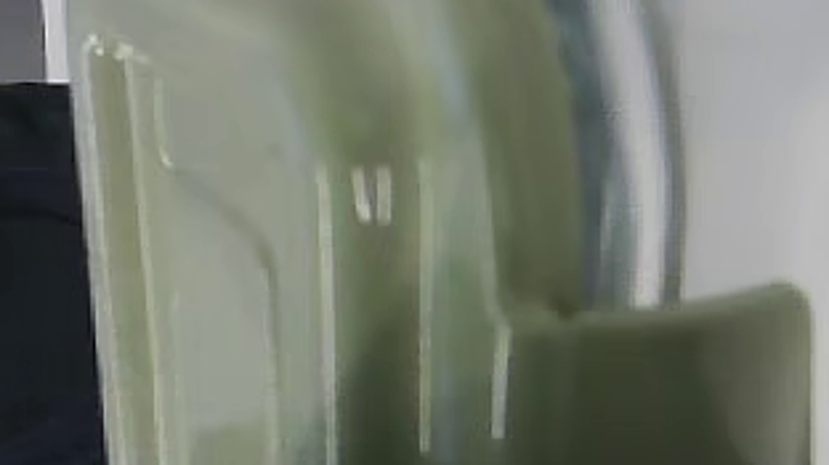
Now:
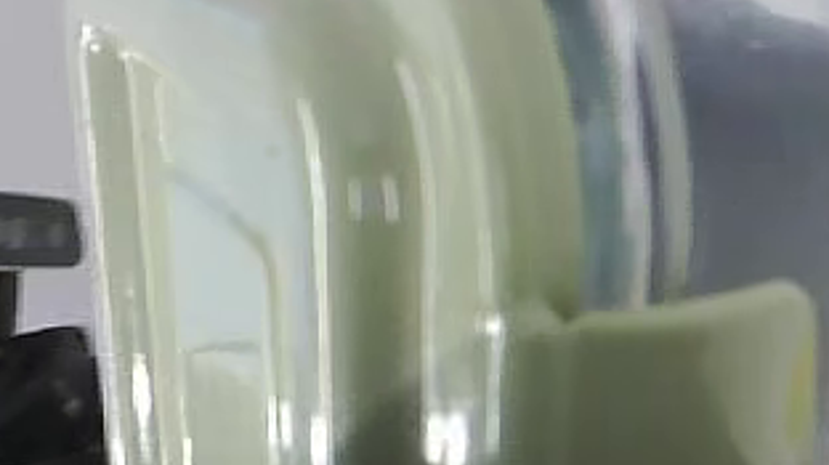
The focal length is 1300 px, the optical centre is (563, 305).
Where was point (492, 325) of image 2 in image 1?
moved
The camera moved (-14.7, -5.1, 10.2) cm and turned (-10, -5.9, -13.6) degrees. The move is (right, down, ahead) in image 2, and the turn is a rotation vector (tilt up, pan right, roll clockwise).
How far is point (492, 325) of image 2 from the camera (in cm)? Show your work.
Same point in image 1: it moved, so can't triangulate
Estimated depth ≈ 8.5 cm
